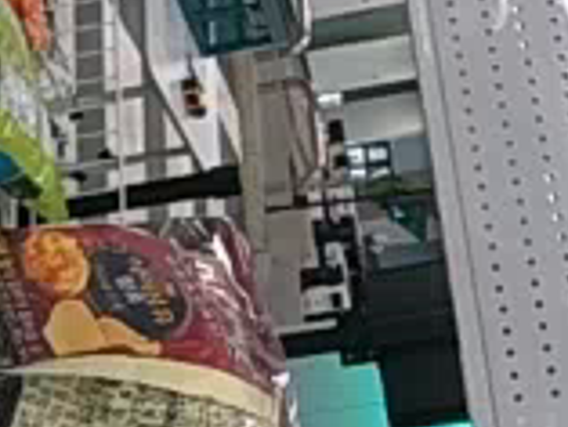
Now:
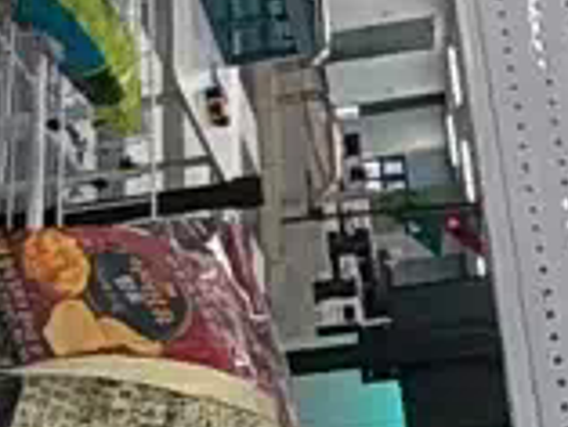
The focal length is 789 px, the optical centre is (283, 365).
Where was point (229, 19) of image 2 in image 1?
[204, 10]
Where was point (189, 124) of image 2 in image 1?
[167, 115]
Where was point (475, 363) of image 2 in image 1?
[453, 348]
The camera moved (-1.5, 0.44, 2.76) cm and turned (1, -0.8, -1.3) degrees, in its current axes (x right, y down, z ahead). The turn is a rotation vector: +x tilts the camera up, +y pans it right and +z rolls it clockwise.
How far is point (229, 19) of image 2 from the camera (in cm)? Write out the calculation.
In image 1: (204, 10)
Lens distortion: small
Without the rotation = (204, 10) rotated by (-1, 0.8, 1.3) degrees = (224, 25)
Disparity in y = 25 - 19 = 6 px, too small to triangulate
Depth by eye ~ 195.7 cm
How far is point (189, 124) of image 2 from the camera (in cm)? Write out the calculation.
In image 1: (167, 115)
Lens distortion: small
Without the rotation = (167, 115) rotated by (-1, 0.8, 1.3) degrees = (184, 128)
Disparity in x = 184 - 189 = -5 px, too small to triangulate
Depth by eye ~ 173.1 cm
